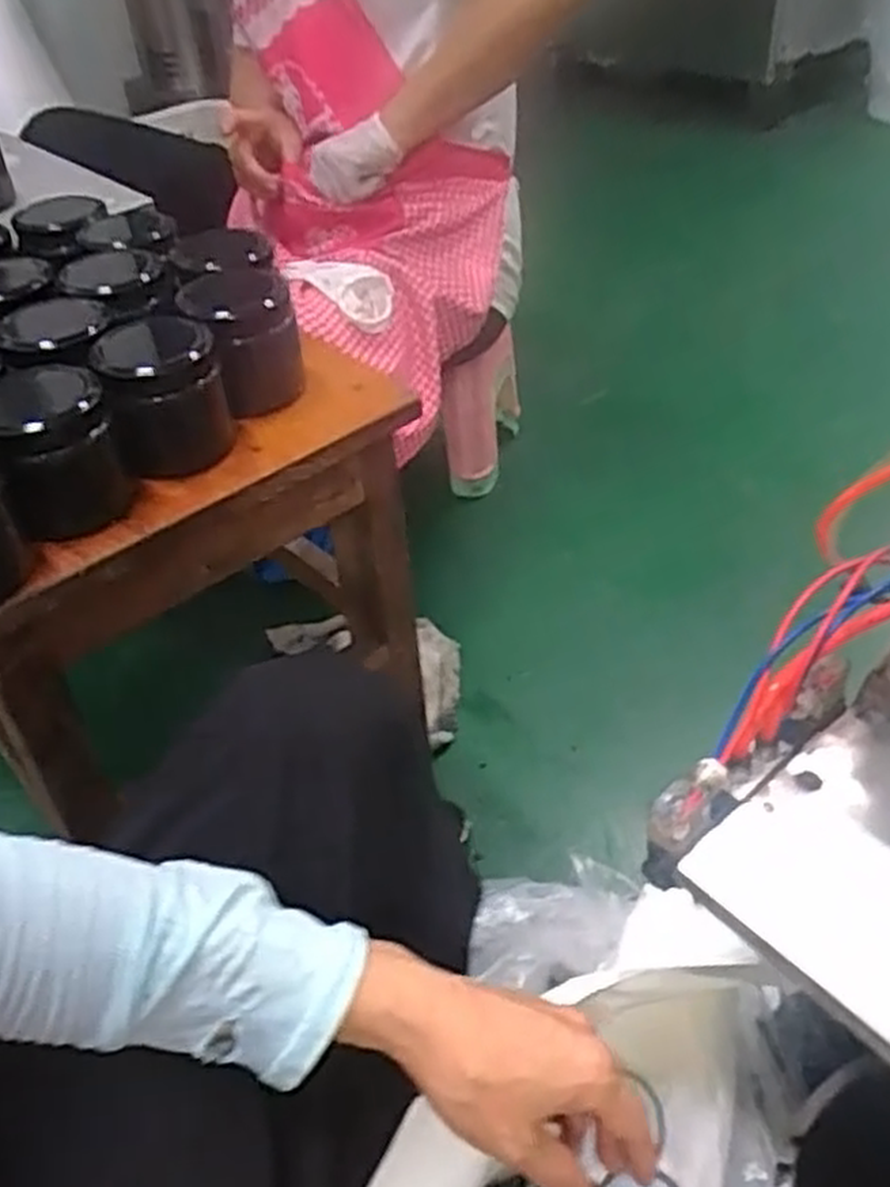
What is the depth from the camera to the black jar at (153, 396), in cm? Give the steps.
Edge pixels: (138, 316), (197, 473)
True size across the view ≈ 9.4 cm
Size in the image = sqrt((197 - 138)^2 + (473 - 316)^2) = 168 px
Focal length ≈ 930 px
Depth = focal length * true size / size in the image = 930 * 9.4 / 168 = 52.0 cm
